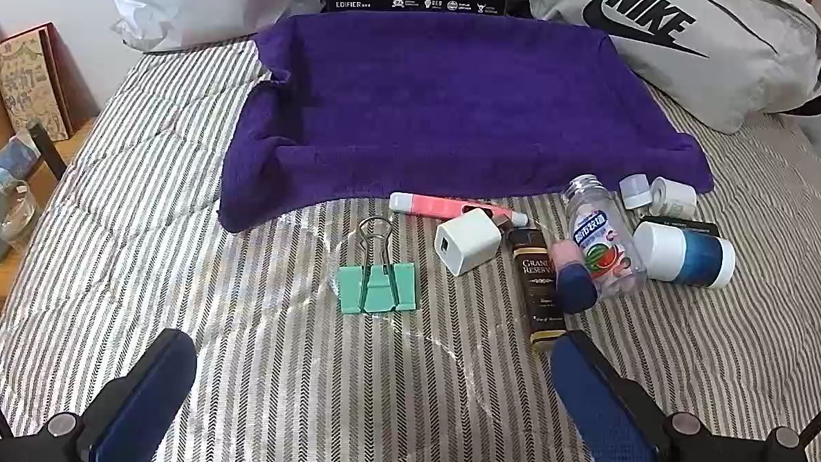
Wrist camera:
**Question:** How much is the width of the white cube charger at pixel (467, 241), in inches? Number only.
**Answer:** 1.5

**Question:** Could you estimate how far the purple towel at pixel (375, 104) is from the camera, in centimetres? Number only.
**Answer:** 34.6

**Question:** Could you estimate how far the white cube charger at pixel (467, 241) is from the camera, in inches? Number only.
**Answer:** 9.2

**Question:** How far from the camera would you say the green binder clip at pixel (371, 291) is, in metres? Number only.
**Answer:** 0.231

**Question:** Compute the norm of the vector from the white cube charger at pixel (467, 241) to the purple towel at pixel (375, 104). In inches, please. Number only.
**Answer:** 6.4

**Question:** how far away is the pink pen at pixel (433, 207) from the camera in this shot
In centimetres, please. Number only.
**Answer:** 26.5

